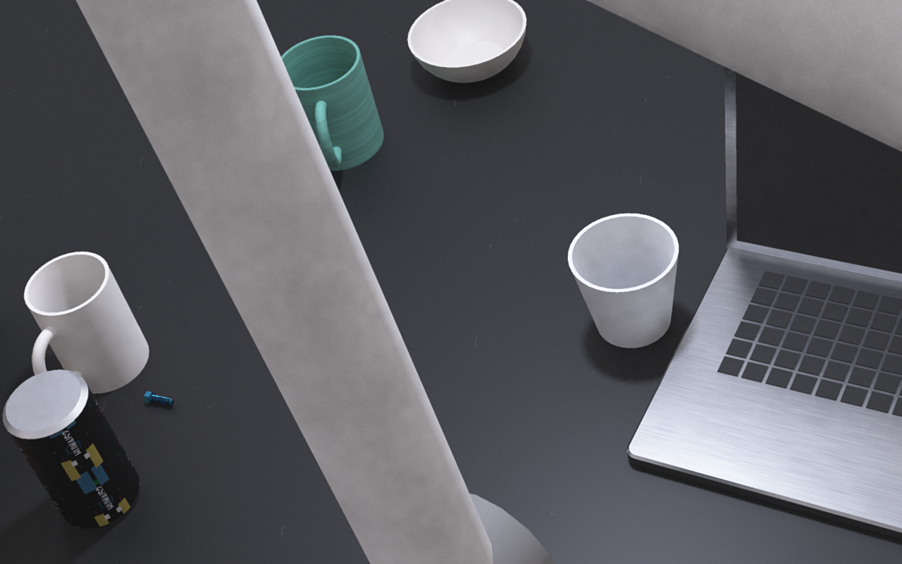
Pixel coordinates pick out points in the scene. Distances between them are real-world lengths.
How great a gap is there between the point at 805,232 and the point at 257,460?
1.547 feet

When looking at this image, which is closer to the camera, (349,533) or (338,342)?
(338,342)

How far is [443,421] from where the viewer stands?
1.169m

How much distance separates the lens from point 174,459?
1.196 meters

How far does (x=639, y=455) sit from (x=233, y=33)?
573 millimetres

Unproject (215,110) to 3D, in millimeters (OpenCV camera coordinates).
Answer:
(-100, -73, 634)

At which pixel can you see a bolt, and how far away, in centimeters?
[157,399], 123.7 centimeters

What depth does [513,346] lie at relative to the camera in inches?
47.63

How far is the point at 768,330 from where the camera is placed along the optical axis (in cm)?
115.2

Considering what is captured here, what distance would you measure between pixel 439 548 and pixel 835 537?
33.8cm

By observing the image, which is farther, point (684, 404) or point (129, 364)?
point (129, 364)

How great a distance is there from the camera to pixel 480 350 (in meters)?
1.213

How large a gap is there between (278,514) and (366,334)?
43.9 cm

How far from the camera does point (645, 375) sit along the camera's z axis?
116.2cm

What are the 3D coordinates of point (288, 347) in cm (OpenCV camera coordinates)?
(-7.9, 3.2, 72.5)

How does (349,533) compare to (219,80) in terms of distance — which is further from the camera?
(349,533)

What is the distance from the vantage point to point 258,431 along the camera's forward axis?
119.9 cm

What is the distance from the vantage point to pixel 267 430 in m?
1.198

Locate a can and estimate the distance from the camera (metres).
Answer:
(72,448), 1.094 metres
